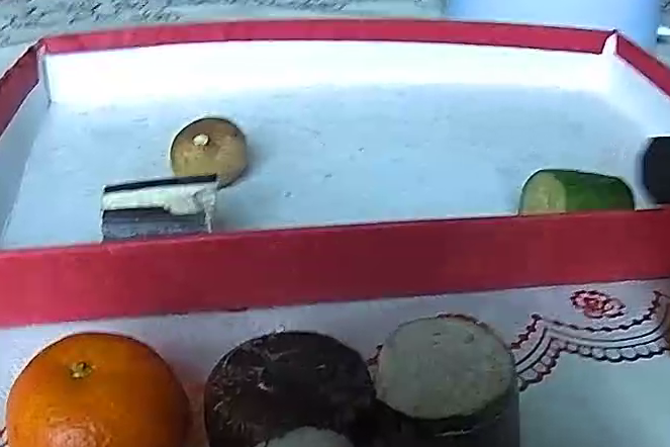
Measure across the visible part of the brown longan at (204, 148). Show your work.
True span ≈ 2.9 cm
Endpoints: (172, 143), (247, 156)
Span in pixels = √((247 − 172)² + (156 − 143)²) = 76 px
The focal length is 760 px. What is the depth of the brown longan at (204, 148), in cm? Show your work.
Depth = focal length × true span ÷ span in pixels = 760 × 2.9 ÷ 76 = 29.0 cm
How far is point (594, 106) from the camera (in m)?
0.375
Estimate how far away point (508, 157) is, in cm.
31.9
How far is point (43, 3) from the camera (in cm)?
53.8
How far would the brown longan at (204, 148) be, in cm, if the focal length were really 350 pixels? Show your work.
Depth = focal length × true span ÷ span in pixels = 350 × 2.9 ÷ 76 = 13.4 cm
